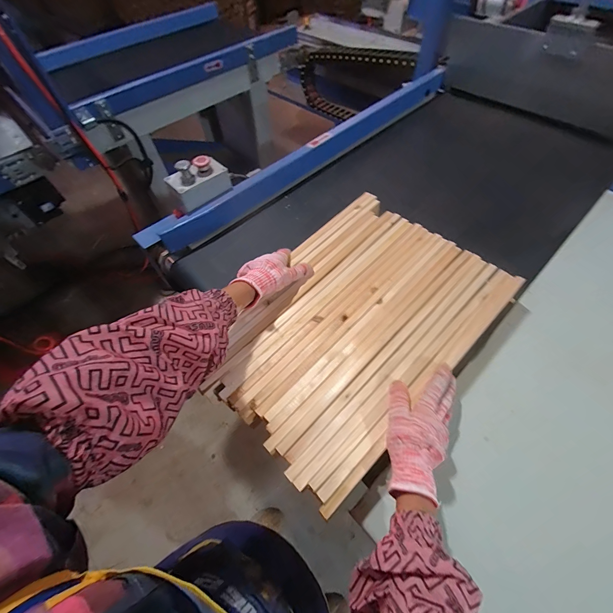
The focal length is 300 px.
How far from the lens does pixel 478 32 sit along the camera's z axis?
0.87 m

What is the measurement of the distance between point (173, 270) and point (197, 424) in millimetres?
816

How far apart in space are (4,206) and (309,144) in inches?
40.10

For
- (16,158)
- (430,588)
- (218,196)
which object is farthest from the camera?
(16,158)

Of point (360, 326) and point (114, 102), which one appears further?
point (114, 102)

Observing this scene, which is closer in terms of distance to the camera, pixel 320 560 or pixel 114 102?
pixel 114 102

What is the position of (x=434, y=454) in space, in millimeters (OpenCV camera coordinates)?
(158, 183, 365)

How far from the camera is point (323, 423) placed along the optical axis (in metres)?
0.41

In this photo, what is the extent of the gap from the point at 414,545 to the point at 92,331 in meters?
0.39

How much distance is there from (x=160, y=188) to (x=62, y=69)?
1.715 feet

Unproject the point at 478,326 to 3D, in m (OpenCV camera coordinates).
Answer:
(0.278, 0.033, 0.477)

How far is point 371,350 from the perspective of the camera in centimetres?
46.7

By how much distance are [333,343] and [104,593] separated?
35.7 centimetres

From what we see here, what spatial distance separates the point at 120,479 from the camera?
1.10m

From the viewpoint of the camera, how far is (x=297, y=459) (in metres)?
0.39

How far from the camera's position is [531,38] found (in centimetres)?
78.9

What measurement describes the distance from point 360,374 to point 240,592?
1.163 feet

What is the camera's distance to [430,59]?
1000 millimetres

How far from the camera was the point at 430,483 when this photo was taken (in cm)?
34.9

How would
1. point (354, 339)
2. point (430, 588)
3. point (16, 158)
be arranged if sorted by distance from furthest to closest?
1. point (16, 158)
2. point (354, 339)
3. point (430, 588)

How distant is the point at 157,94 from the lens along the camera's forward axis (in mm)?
1001

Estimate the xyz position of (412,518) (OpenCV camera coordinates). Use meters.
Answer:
(0.114, 0.228, 0.318)

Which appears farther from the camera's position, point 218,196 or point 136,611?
point 218,196
